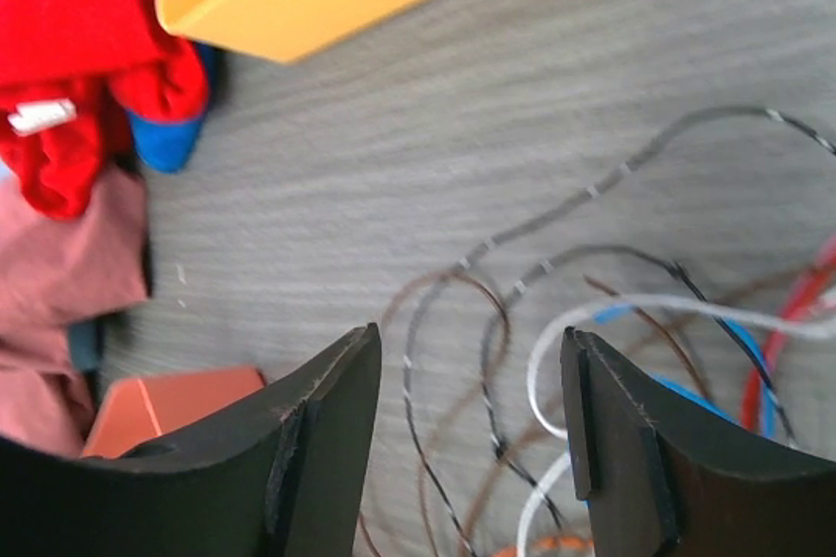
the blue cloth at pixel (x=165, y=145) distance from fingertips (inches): 11.2
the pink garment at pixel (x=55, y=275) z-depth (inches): 14.2
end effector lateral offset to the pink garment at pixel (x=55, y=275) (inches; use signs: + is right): -10.1
